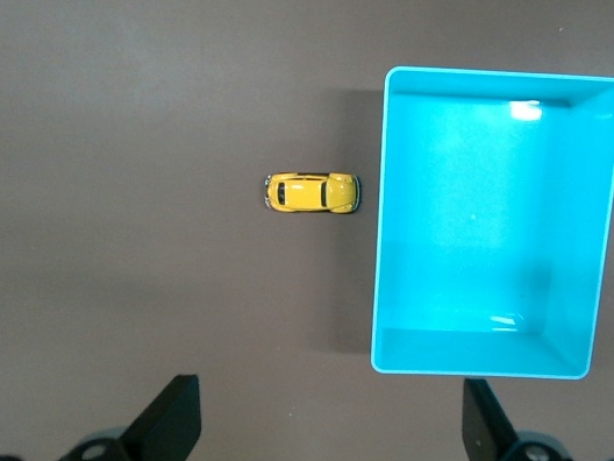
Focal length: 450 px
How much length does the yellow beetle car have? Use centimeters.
10.9 centimetres.
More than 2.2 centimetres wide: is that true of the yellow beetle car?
Yes.
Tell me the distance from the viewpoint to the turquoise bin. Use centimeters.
53.8 centimetres.
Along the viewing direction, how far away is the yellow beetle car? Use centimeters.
50.6 centimetres.
